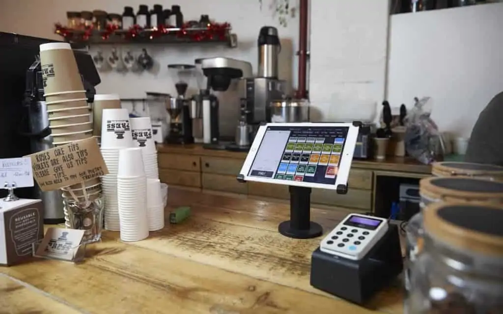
From the lens, the paper cup with printed logo at pixel x=59, y=68 is about 1.2 meters away.
The black tablet stand at pixel x=302, y=209 is at a depth of 1.3 meters.
From the viewpoint of this photo, the tablet on black stand at pixel x=301, y=165 is 1.2 meters away.
The maximum extent of the plastic bag is roughly 0.3 meters.
